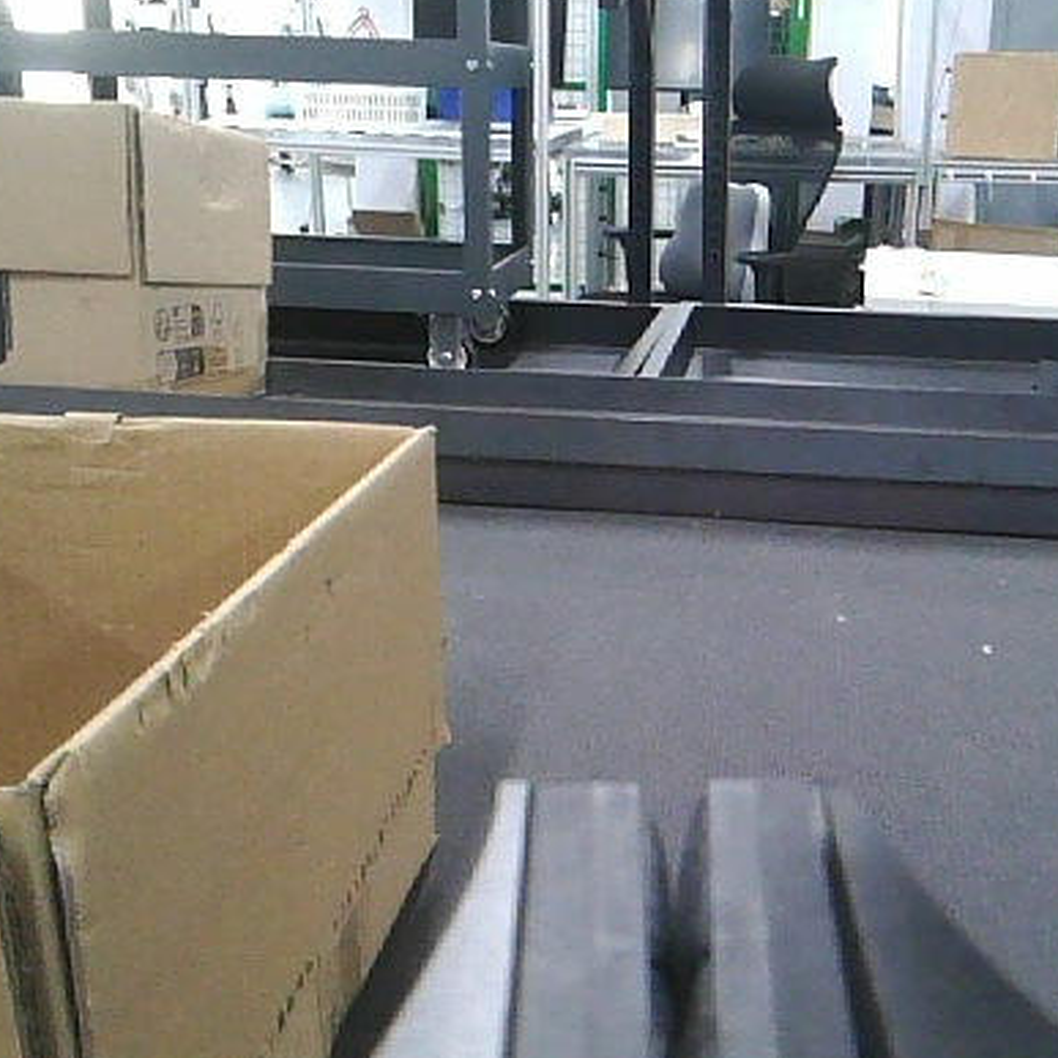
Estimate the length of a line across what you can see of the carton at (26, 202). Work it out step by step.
Physical span ≈ 22.0 cm
Opposite edges: (18, 380), (31, 101)
Apparent span = √((31 - 18)² + (380 - 101)²) = 279 px
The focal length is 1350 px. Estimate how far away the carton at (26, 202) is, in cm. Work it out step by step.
Distance = focal length × physical span / apparent span = 1350 × 22.0 / 279 = 106.5 cm
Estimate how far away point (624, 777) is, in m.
0.67
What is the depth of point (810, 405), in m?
1.11
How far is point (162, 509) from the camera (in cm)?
59.4
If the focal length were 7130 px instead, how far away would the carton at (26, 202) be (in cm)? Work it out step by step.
Distance = focal length × physical span / apparent span = 7130 × 22.0 / 279 = 562.2 cm
